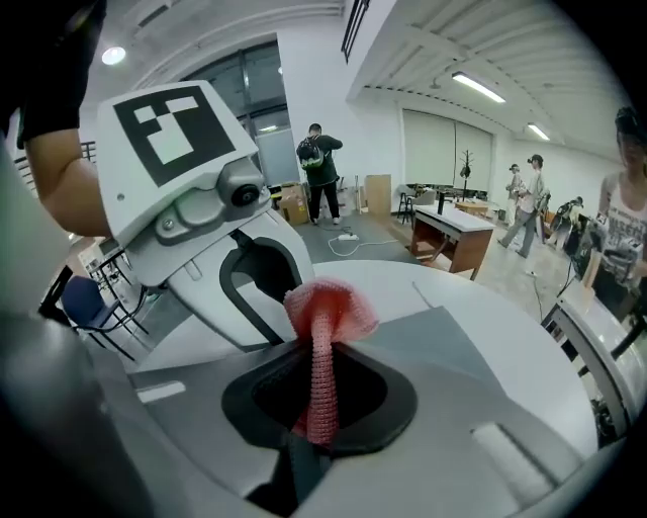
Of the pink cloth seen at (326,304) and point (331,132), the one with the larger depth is point (331,132).
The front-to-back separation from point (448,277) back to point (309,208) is 2.64 m.
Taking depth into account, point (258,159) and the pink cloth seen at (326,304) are 4.04 m apart.
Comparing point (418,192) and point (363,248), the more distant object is point (418,192).
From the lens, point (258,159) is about 2.98 m away.
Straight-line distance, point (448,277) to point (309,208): 2.87 m.
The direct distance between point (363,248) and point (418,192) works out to 2.72 m.
